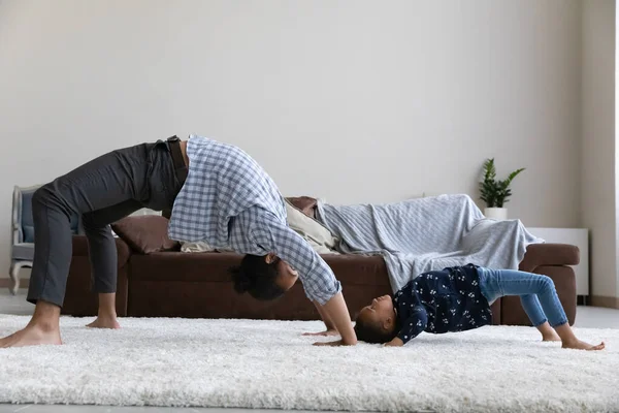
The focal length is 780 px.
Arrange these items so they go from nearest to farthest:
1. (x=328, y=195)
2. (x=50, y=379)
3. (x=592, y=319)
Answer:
(x=50, y=379), (x=592, y=319), (x=328, y=195)

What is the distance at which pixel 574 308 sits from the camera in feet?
13.4

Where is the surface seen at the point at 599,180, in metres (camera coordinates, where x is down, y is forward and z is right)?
(-0.21, 6.09, 2.27)

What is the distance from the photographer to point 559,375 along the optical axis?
2.01 meters

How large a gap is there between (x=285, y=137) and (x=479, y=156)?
1.63m

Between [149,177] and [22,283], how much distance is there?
4.42 metres

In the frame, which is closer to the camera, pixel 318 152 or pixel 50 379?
pixel 50 379

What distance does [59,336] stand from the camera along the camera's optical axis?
2.48m

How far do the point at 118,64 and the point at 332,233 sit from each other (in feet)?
9.43

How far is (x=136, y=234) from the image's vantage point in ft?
13.4

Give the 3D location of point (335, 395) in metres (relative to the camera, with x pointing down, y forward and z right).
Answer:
(0.41, 1.67, 0.06)

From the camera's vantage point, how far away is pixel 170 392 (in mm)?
1665

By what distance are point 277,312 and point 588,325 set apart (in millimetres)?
1714

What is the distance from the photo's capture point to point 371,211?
4.80 metres

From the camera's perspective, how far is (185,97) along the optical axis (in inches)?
256

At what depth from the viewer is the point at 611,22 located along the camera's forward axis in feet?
19.5

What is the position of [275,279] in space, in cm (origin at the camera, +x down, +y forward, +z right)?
(25, 270, -12)

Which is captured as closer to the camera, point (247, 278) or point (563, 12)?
point (247, 278)

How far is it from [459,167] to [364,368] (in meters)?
4.65

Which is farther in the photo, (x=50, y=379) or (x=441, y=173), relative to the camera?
(x=441, y=173)

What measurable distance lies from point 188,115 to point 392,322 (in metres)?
4.09

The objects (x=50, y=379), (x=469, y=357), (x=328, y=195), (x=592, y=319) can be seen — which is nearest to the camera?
(x=50, y=379)

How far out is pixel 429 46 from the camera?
21.5 feet
